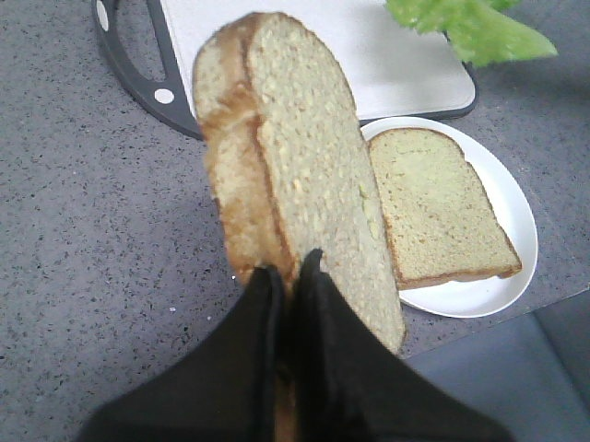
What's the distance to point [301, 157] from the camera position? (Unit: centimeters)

14.1 centimeters

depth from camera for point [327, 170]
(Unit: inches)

6.2 inches

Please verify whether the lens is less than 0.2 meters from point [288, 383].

yes

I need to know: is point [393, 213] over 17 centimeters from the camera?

yes

